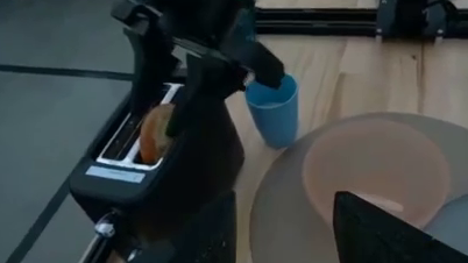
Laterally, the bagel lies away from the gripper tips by 0.126 metres to the left.
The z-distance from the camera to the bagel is 0.427 metres.
